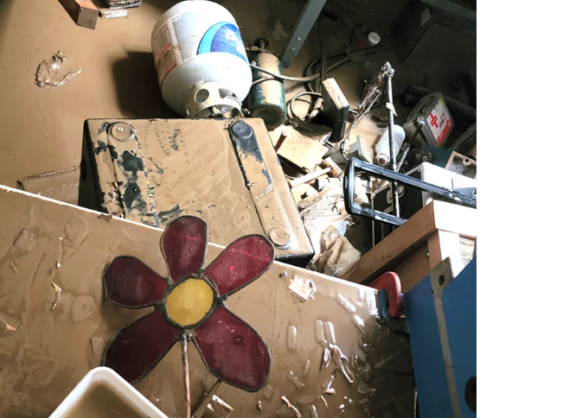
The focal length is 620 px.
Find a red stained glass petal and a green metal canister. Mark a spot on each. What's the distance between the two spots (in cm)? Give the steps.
Red stained glass petal: at (233, 351), depth ≈ 102.6 cm
Green metal canister: at (267, 91), depth ≈ 192.3 cm
Gap across the image ≈ 59.9 cm
Depth gap = 192.3 - 102.6 = 89.7 cm
Straight-line distance = sqrt(gap across the image^2 + depth gap^2) = sqrt(59.9^2 + 89.7^2) = 107.9 cm
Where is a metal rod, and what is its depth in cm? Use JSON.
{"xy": [393, 136], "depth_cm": 179.1}
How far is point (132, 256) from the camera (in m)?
1.085
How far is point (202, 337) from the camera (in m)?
1.024
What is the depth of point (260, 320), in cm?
109.4
